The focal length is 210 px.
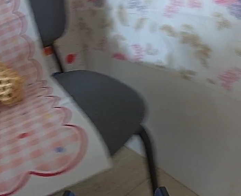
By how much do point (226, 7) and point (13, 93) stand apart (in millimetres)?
486

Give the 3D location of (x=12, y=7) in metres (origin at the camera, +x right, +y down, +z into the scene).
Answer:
(-0.279, -0.258, 0.480)

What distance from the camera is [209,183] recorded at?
62.1 cm

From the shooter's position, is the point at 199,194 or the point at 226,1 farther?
the point at 199,194

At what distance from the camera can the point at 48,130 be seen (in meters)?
0.307

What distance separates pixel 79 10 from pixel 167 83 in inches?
19.13

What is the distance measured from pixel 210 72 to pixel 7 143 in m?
0.469

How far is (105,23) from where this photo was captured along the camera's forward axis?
0.739 meters

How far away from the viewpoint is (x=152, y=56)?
2.082 ft

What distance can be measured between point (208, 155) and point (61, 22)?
22.63 inches

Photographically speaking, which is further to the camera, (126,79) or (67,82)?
(126,79)

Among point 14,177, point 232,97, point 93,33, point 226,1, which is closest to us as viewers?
point 14,177

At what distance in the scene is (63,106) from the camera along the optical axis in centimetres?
36.8

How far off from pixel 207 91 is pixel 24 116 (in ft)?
1.432

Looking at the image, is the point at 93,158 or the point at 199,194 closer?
the point at 93,158

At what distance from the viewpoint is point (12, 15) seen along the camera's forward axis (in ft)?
1.589

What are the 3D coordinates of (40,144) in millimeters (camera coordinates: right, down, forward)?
(-112, 63, 279)

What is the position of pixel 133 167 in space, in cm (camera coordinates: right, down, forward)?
(5.4, 28.6, 84.2)

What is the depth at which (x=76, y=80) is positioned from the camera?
472 mm

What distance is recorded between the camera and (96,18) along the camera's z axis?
30.12 inches

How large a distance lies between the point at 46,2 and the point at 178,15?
346mm

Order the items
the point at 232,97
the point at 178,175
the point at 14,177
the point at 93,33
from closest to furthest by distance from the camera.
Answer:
the point at 14,177 → the point at 232,97 → the point at 178,175 → the point at 93,33

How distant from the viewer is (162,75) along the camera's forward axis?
0.634 meters
